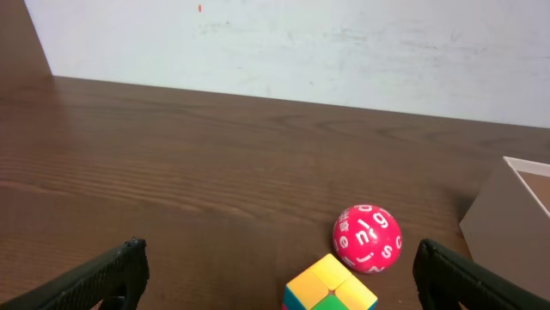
Input: Edge to edge, how wide is the red numbered ball @ 367,232? Round it. Reply in plain English.
Output: Just about 6 cm.
Input: Of the red numbered ball @ 367,232 and the multicolour cube @ 325,288, which has the smaller depth? Reply in plain English.
Output: The multicolour cube is the nearer one.
